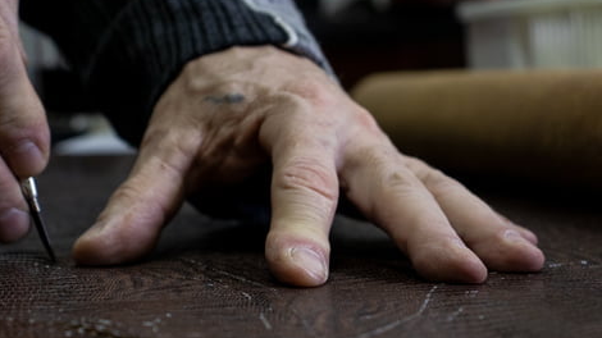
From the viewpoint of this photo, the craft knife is 0.46 m away.
